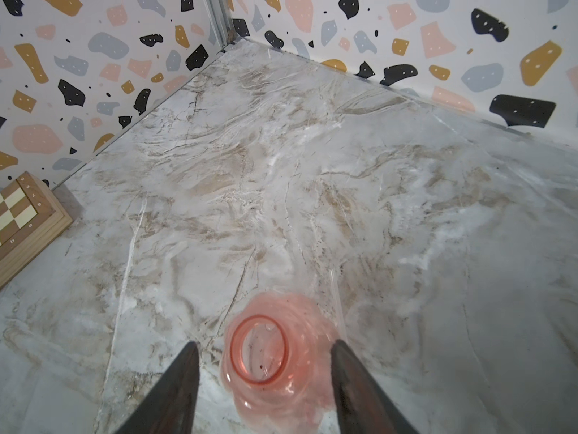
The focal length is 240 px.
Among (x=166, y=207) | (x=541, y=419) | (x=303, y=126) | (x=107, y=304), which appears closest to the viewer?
(x=541, y=419)

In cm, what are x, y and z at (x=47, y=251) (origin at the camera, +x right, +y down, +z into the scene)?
(-32.8, 4.4, 29.7)

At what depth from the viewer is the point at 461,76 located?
329 millimetres

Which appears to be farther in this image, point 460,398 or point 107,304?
point 107,304

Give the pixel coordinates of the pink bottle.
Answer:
(283, 409)

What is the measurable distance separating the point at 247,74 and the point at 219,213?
0.270 metres

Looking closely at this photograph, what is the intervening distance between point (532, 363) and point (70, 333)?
0.424 meters

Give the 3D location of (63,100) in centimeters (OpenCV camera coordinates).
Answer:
(-38.5, -18.5, 37.5)

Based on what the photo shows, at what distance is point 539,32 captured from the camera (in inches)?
10.41

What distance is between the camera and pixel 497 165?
0.942 feet

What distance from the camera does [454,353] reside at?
211 millimetres

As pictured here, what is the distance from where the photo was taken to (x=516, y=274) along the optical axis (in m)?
0.234

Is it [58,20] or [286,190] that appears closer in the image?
[286,190]

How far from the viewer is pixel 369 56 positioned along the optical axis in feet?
1.253

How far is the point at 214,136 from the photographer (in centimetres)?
36.4

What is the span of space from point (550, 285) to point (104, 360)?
414 mm

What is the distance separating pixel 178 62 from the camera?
1.615 feet

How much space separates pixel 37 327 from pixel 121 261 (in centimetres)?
11.1
